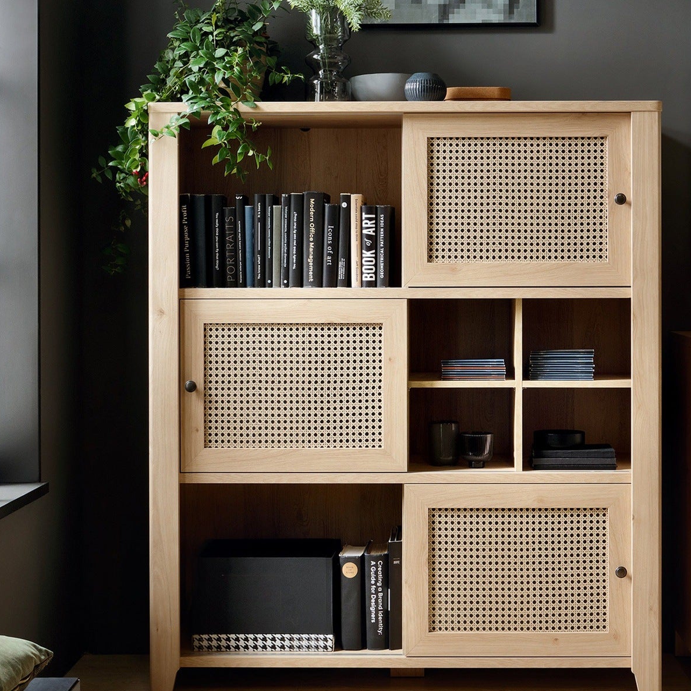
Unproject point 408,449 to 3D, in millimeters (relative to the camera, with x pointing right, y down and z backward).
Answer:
(171, 278, -2732)

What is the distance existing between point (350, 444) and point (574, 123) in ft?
3.27

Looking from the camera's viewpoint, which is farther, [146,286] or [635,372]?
[146,286]

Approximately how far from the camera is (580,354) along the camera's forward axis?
8.68 ft

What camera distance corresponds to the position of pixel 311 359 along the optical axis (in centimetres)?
264

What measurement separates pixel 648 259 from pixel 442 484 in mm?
778

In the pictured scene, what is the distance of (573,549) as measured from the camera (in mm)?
2601

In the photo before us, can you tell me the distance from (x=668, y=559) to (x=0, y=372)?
1.91 m

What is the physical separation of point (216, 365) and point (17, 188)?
2.20 ft

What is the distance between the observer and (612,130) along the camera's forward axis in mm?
2553

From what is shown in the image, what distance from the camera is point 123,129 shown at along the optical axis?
269 centimetres

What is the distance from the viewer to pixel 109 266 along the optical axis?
2.91 m

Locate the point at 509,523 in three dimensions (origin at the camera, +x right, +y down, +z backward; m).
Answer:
(0.42, 0.46, -2.61)

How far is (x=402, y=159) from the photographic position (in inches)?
104

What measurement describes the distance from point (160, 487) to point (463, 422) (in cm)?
88

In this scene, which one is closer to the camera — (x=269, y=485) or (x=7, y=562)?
(x=7, y=562)

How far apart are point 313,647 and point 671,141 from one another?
5.68 ft

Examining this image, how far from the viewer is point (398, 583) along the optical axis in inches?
106

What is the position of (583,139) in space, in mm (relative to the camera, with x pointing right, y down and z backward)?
(605, -526, -2564)

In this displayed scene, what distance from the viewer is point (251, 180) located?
9.78 ft
